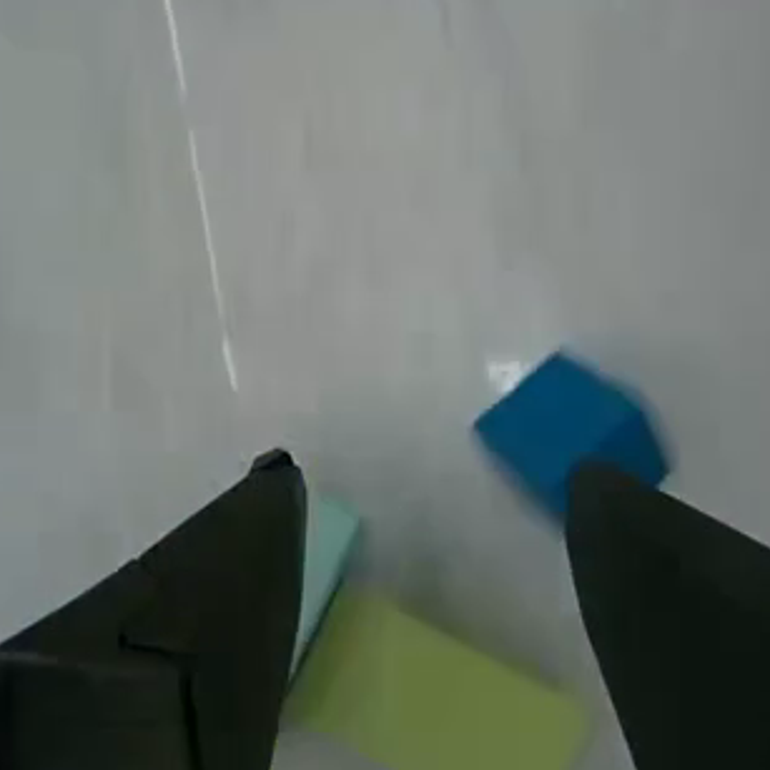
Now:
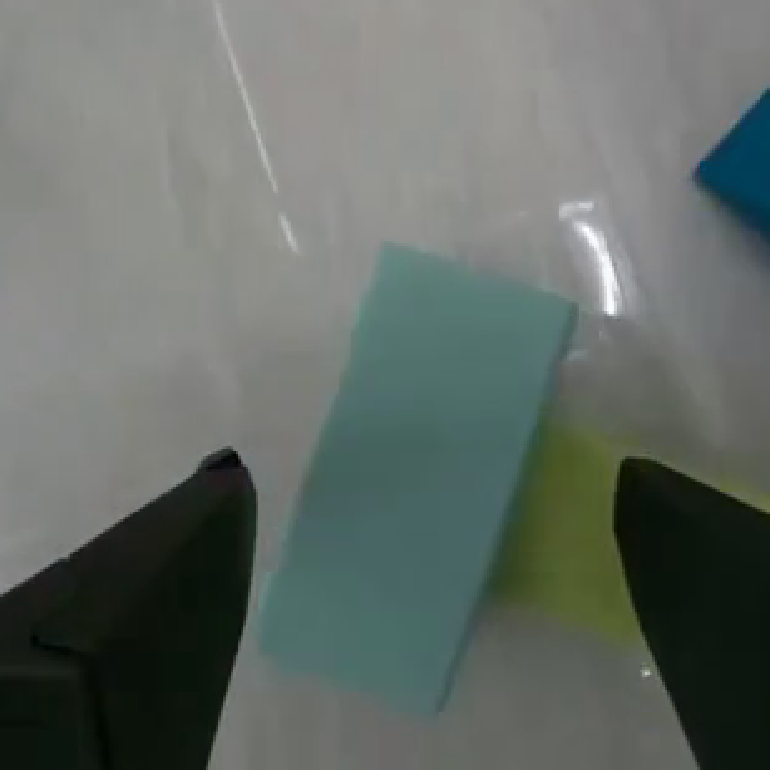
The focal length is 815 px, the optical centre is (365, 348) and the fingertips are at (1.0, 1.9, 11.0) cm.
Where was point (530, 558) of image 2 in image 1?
[322, 686]
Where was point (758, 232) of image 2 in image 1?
[508, 472]
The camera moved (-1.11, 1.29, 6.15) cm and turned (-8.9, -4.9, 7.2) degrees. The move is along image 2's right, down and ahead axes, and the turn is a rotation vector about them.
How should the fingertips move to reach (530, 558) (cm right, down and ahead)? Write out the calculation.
Same point in image 1: (322, 686)
Lens distortion: small
Corrected for the turn = (322, 686) rotated by (8.9, 4.9, -7.2) degrees = (425, 544)
Parallax in x = 425 − 530 = -105 px
Pixels from centre = 425 − 365 = 60 px
Depth = (focal length × move right − pixels from centre × move ahead) / parallax = (815 × (-1.11) − 60 × 6.15) / (-105) = (-904.65 − 369) / (-105) = -1273.65 / (-105) = 12.1 cm
Right of the camera = (x − centre x) × depth / focal length = (530 − 365) × 12.1 / 815 = 2.4 cm
Down from the camera = (y − centre y) × depth / focal length = (558 − 348) × 12.1 / 815 = 3.1 cm
Offset = (right, down, depth) − fingertips = (2.4, 3.1, 12.1) − (1.0, 1.9, 11.0) = (1.4, 1.2, 1.1) cm
Would the fingertips close on that exact spot? maybe
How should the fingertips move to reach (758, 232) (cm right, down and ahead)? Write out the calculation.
Same point in image 1: (508, 472)
Lens distortion: small
Corrected for the turn = (508, 472) rotated by (8.9, 4.9, -7.2) degrees = (586, 322)
Parallax in x = 586 − 758 = -172 px
Pixels from centre = 586 − 365 = 221 px
Depth = (focal length × move right − pixels from centre × move ahead) / parallax = (815 × (-1.11) − 221 × 6.15) / (-172) = (-904.65 − 1359.15) / (-172) = -2263.8 / (-172) = 13.2 cm
Right of the camera = (x − centre x) × depth / focal length = (758 − 365) × 13.2 / 815 = 6.4 cm
Down from the camera = (y − centre y) × depth / focal length = (232 − 348) × 13.2 / 815 = -1.9 cm
Offset = (right, down, depth) − fingertips = (6.4, -1.9, 13.2) − (1.0, 1.9, 11.0) = (5.4, -3.8, 2.2) cm
Would the fingertips close on that exact spot? no
